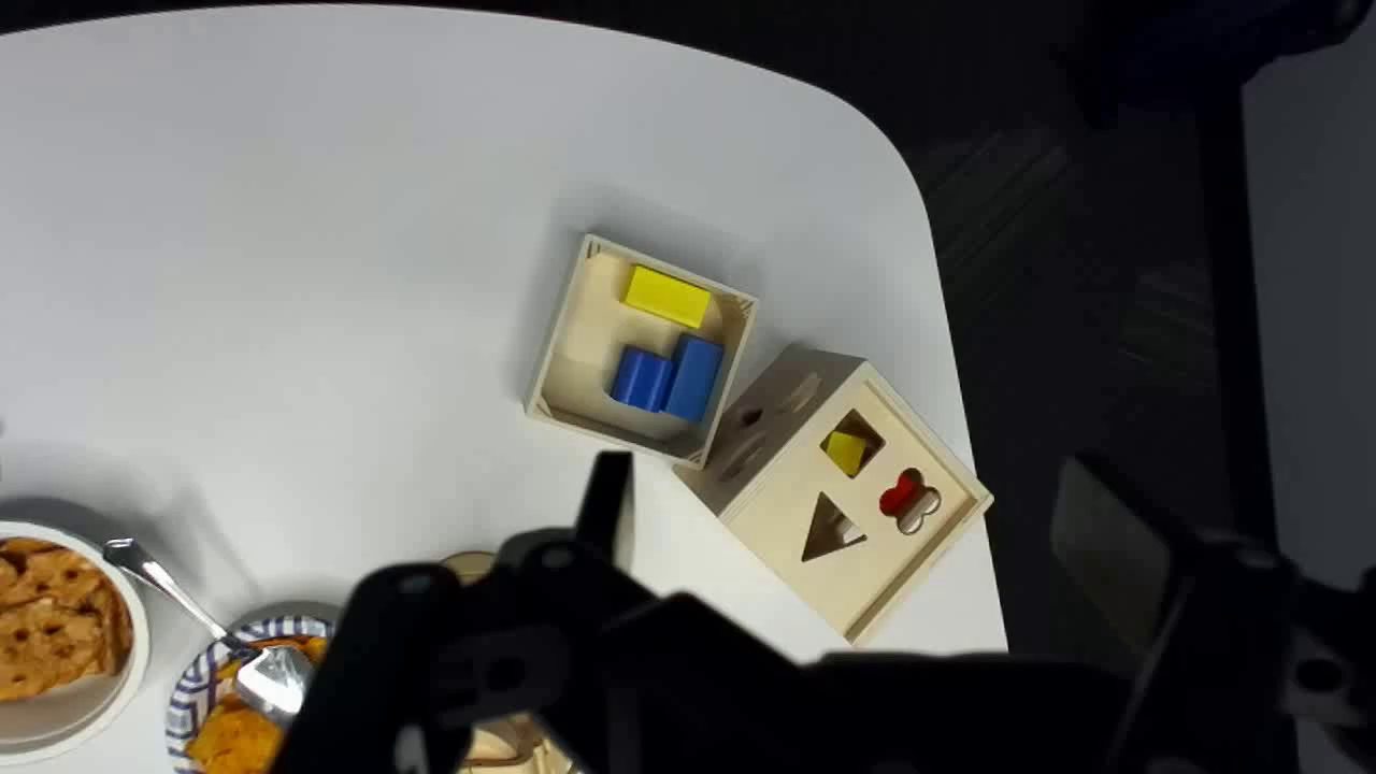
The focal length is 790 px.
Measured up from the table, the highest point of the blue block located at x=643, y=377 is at 0.041 m.
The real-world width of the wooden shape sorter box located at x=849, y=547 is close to 0.187 m.
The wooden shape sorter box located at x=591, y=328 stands 0.032 m high.
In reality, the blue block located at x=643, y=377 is 0.038 m wide.
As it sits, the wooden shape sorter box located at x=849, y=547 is 0.124 m tall.
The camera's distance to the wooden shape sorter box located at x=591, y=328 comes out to 0.590 m.
